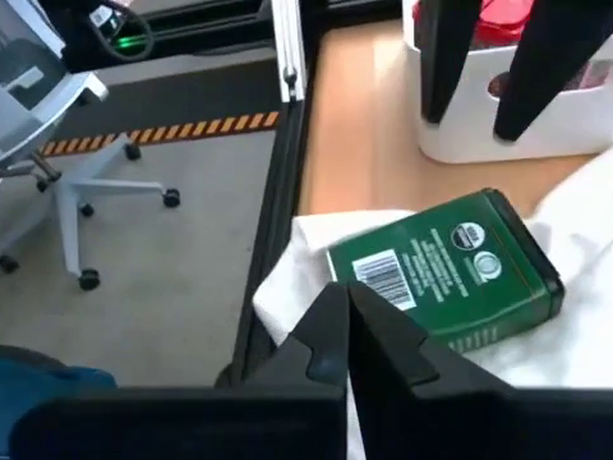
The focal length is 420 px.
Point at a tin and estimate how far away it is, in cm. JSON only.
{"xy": [447, 272], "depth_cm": 16.9}
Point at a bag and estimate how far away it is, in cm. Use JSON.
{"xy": [612, 307], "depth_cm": 14.9}
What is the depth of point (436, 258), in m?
0.173
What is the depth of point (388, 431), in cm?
6.8
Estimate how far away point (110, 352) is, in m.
1.197
